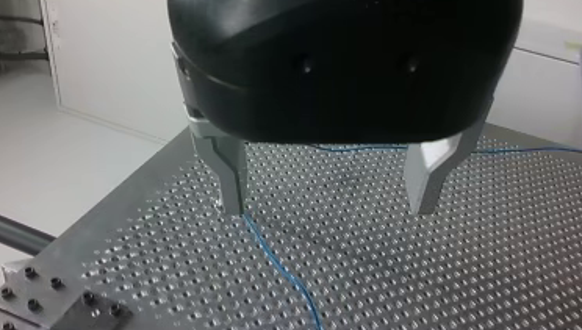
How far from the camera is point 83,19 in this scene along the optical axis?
1.685m

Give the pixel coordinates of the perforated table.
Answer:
(504, 274)

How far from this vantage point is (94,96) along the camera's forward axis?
72.69 inches

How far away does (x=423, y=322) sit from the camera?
1.669 feet

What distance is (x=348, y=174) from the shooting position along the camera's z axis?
2.335ft

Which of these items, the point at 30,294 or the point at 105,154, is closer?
the point at 30,294

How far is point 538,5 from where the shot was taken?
4.539 ft

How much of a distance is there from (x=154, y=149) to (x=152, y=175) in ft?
4.048

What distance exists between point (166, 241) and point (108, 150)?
52.80 inches

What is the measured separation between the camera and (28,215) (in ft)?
4.777

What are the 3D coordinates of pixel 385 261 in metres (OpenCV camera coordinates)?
(0.115, 0.117, 0.572)

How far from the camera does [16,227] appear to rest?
56.1 cm

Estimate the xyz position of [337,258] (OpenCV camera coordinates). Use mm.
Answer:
(55, 112, 564)

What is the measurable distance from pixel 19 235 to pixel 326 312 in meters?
0.365

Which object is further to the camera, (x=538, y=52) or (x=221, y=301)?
(x=538, y=52)

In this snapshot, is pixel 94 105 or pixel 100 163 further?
pixel 94 105

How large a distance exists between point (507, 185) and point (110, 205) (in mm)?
592

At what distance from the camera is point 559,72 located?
4.091 feet
